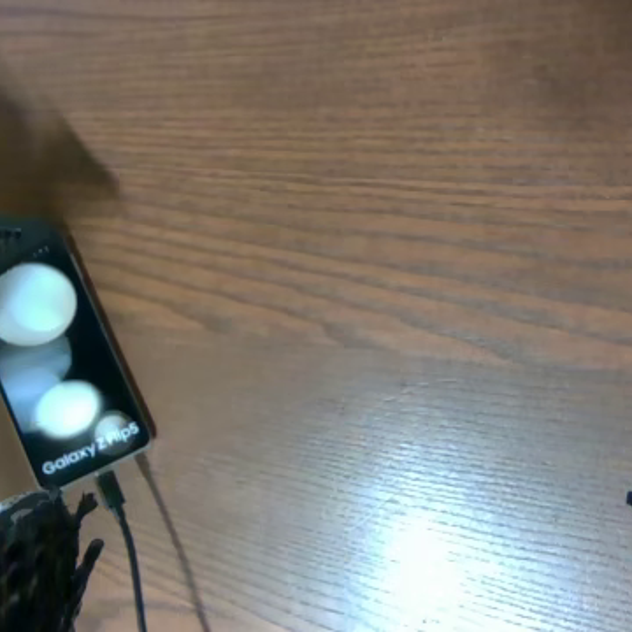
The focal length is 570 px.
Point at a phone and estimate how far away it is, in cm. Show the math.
Location: (85, 427)
Opposite edges: (0, 390), (112, 339)
Apparent size = √((112 − 0)² + (390 − 339)²) = 123 px
Real size ≈ 7.4 cm
Distance from the camera = focal length × real size / apparent size = 570 × 7.4 / 123 = 34.3 cm
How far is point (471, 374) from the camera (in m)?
0.29
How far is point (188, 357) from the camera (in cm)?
35.7
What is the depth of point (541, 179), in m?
0.28
